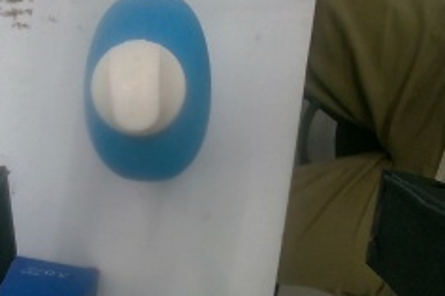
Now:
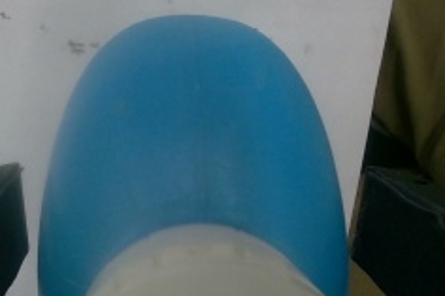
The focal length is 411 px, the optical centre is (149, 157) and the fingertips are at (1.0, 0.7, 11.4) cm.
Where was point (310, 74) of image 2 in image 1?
[259, 54]
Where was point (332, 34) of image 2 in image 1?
[274, 27]
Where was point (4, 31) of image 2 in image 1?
[54, 30]
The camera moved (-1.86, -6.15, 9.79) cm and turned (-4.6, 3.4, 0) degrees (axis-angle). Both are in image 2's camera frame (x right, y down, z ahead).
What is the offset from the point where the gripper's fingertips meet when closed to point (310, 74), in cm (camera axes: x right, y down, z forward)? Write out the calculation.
In image 1: (259, 54)
Lens distortion: small
Without the rotation = (259, 54) rotated by (4.6, -3.4, 0) degrees = (235, 20)
Disparity in x = 235 - 310 = -75 px
Pixels from centre = 235 - 149 = 86 px
Depth = (focal length * move right - pixels from centre * move ahead) / disparity = (411 * (-1.86) - 86 * 9.79) / (-75) = (-764.46 - 841.94) / (-75) = -1606.4 / (-75) = 21.4 cm
Right of the camera = (x - centre x) * depth / focal length = (310 - 149) * 21.4 / 411 = 8.4 cm
Down from the camera = (y - centre y) * depth / focal length = (74 - 157) * 21.4 / 411 = -4.3 cm
From the fingertips = (right, down, depth) - fingertips = (8.4, -4.3, 21.4) - (1.0, 0.7, 11.4) = (7.4, -5.0, 10.0) cm
Between the fingers? no
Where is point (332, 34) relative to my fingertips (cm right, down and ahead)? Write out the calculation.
In image 1: (274, 27)
Lens distortion: small
Without the rotation = (274, 27) rotated by (4.6, -3.4, 0) degrees = (251, -8)
Disparity in x = 251 - 332 = -81 px
Pixels from centre = 251 - 149 = 102 px
Depth = (focal length * move right - pixels from centre * move ahead) / disparity = (411 * (-1.86) - 102 * 9.79) / (-81) = (-764.46 - 998.58) / (-81) = -1763.04 / (-81) = 21.8 cm
Right of the camera = (x - centre x) * depth / focal length = (332 - 149) * 21.8 / 411 = 9.7 cm
Down from the camera = (y - centre y) * depth / focal length = (34 - 157) * 21.8 / 411 = -6.5 cm
From the fingertips = (right, down, depth) - fingertips = (9.7, -6.5, 21.8) - (1.0, 0.7, 11.4) = (8.7, -7.2, 10.4) cm
Between the fingers? no
